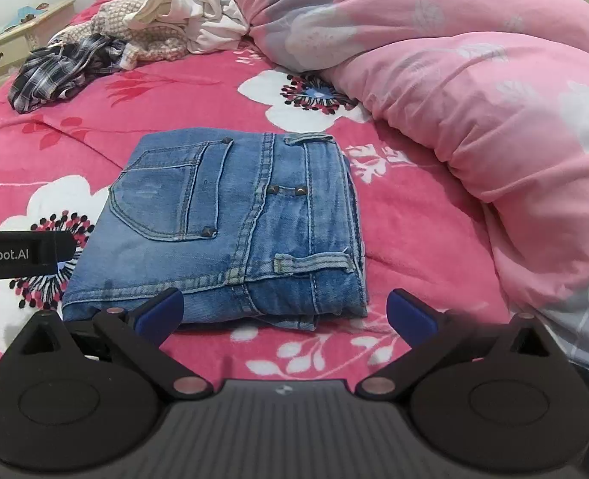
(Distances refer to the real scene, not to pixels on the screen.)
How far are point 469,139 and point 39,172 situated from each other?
532 mm

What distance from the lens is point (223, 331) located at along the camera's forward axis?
0.790 feet

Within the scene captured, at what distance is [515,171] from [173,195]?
0.30m

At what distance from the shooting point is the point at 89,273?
221 millimetres

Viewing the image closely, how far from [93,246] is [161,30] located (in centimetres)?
48.8

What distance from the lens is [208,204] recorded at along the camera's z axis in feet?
0.86

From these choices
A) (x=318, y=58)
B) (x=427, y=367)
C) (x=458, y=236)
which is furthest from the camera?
(x=318, y=58)

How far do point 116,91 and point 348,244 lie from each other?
48.7cm

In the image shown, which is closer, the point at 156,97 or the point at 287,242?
the point at 287,242

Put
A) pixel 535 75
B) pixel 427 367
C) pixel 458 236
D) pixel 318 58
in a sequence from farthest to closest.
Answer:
pixel 318 58 > pixel 458 236 > pixel 535 75 > pixel 427 367

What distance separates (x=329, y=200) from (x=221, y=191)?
0.09 meters

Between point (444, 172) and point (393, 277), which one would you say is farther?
point (444, 172)

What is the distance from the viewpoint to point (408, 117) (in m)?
0.32

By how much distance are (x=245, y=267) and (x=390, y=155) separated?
0.819 feet

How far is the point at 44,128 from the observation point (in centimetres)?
39.6

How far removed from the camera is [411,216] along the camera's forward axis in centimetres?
31.2

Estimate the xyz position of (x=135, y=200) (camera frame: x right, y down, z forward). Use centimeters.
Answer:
(-14.8, -3.5, 26.9)

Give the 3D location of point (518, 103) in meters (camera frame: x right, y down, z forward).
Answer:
(0.194, -0.112, 0.204)

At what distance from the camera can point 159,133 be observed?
0.33 metres

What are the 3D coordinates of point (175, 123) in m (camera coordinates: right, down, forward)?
(-0.162, -0.156, 0.392)

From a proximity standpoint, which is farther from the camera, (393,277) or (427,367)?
(393,277)

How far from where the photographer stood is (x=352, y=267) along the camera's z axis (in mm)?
215

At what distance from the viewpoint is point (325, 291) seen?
208 mm
